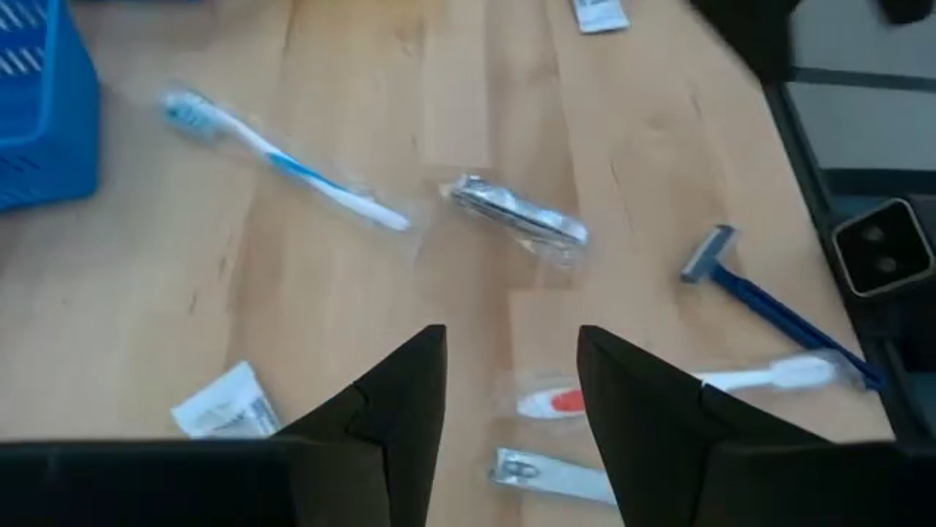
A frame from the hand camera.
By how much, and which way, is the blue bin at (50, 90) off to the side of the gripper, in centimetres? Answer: Left by 19.9cm.
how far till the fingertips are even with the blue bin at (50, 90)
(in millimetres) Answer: 127mm.
